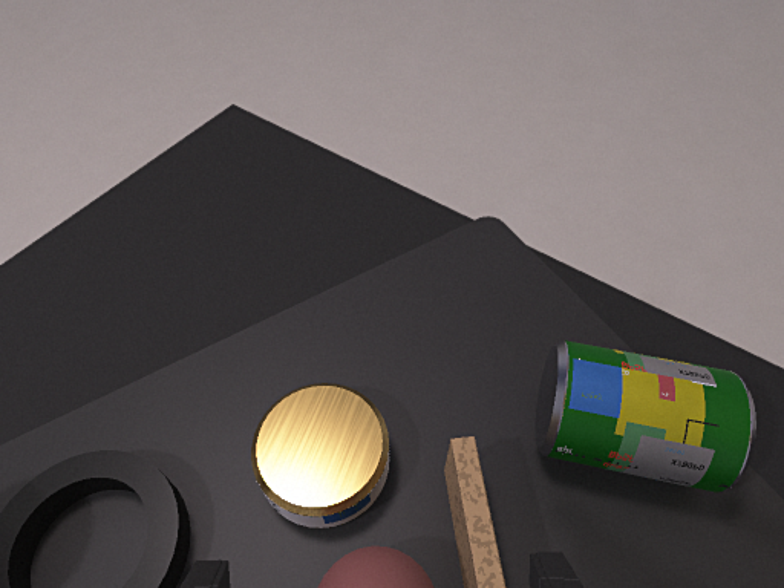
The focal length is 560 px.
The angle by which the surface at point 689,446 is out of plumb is 43°.
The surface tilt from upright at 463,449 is 89°.
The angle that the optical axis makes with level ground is 54°.
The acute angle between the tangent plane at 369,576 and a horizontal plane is 25°.
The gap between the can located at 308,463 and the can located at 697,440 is 9.3 centimetres.
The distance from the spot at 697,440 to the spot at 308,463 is 22.2 centimetres.
